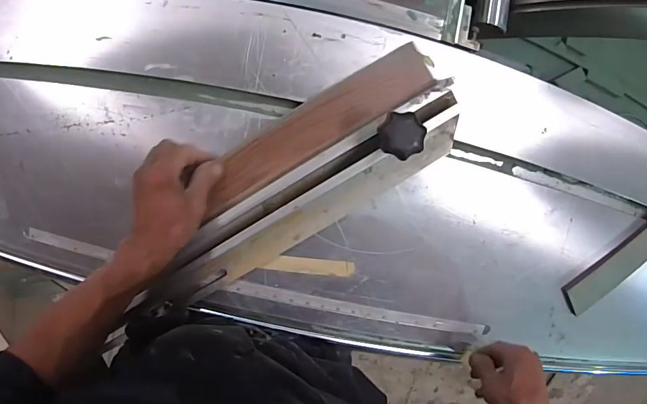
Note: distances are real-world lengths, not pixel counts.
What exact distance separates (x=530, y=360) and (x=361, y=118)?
349mm

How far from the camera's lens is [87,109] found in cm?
46.4

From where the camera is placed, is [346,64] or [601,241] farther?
[601,241]

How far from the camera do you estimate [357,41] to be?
465 millimetres

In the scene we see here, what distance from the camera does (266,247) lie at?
0.500m

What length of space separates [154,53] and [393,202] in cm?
34.0

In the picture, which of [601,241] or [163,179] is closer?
[163,179]

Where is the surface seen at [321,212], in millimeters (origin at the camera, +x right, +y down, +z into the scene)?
(-3, 13, 493)

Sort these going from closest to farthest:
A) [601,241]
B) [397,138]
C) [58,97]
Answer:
[397,138], [58,97], [601,241]

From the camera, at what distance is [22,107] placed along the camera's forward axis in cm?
45.5

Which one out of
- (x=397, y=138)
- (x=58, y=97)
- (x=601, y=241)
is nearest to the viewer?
(x=397, y=138)

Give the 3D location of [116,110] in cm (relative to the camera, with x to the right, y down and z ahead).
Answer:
(-25.4, -11.5, 46.7)

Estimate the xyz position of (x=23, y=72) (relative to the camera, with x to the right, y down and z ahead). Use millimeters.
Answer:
(-408, -185, 450)

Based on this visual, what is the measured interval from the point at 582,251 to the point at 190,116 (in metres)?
0.566

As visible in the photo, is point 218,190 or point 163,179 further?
point 218,190

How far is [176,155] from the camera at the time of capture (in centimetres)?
42.5

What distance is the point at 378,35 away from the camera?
46.6 cm

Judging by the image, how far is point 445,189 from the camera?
1.641ft

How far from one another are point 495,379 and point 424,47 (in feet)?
1.315

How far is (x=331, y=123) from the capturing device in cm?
46.5

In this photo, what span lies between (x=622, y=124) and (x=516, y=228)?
0.233m

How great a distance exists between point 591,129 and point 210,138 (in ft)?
1.663

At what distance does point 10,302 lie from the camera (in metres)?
1.314
